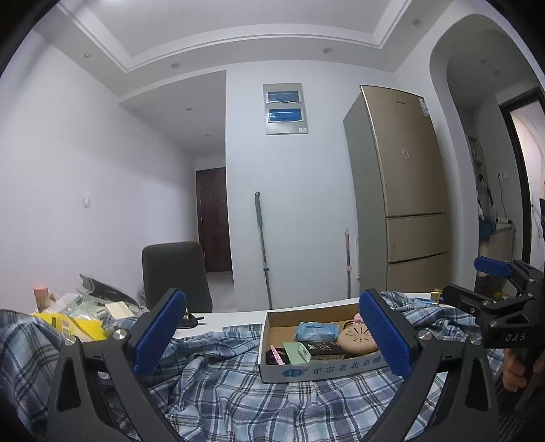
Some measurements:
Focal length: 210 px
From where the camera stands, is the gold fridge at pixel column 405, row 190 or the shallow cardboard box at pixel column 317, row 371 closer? shallow cardboard box
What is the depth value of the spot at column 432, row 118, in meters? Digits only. 1.16
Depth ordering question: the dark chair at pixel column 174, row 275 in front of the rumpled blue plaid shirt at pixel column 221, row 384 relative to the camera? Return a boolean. false
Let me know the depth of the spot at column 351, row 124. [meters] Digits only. 1.29
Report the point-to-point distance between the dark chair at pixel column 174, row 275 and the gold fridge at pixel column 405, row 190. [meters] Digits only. 1.35
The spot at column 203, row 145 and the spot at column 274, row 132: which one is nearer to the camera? spot at column 274, row 132
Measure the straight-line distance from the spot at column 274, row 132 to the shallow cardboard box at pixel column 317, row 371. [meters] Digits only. 1.57
